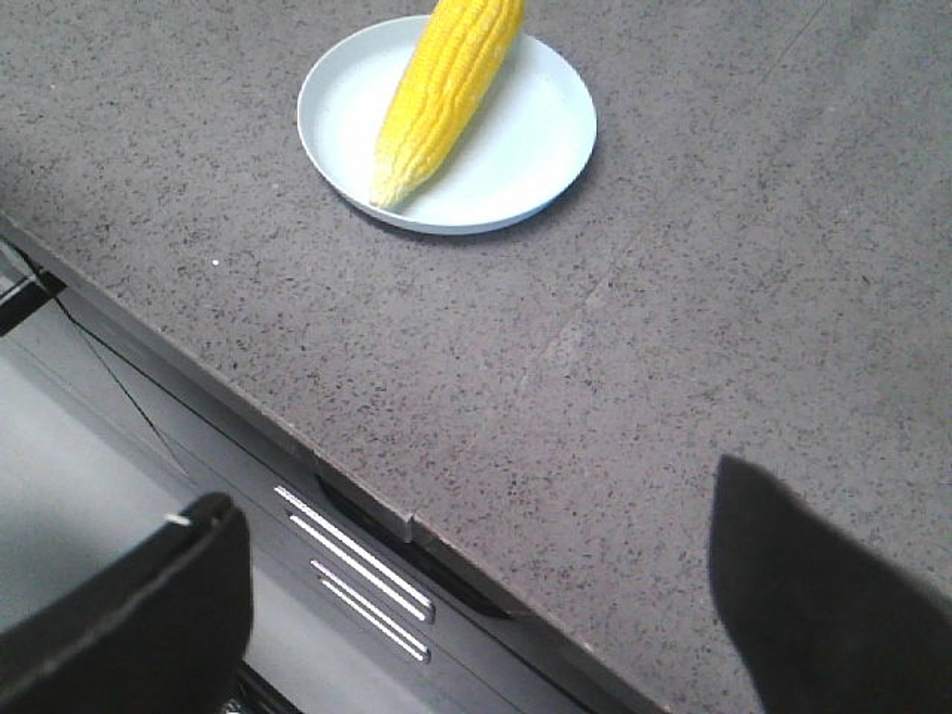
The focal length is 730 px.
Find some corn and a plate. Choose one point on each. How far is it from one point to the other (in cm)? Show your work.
Corn: pixel (467, 36), depth ≈ 43.5 cm
Plate: pixel (527, 142), depth ≈ 46.6 cm
Difference in the image plane ≈ 6.5 cm
Depth difference = 46.6 - 43.5 = 3.1 cm
Total distance = sqrt(difference in the image plane^2 + depth difference^2) = sqrt(6.5^2 + 3.1^2) = 7.2 cm
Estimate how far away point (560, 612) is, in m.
0.323
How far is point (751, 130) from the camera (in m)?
0.489
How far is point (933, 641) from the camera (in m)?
0.070
